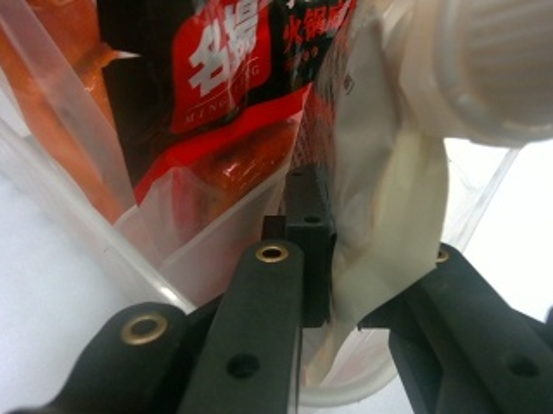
depth order the spot at (197,66) vs the spot at (78,83) - farther:
spot at (78,83)
distance camera to the spot at (412,326) (cm):
7.0
true distance the spot at (330,326) to the spot at (514,247) (cm):
17.8
the spot at (175,61) range from camera (cm):
8.1
camera proximity the spot at (514,247) vs the spot at (330,326):
spot at (330,326)
the spot at (386,252) range from camera (cm):
7.0
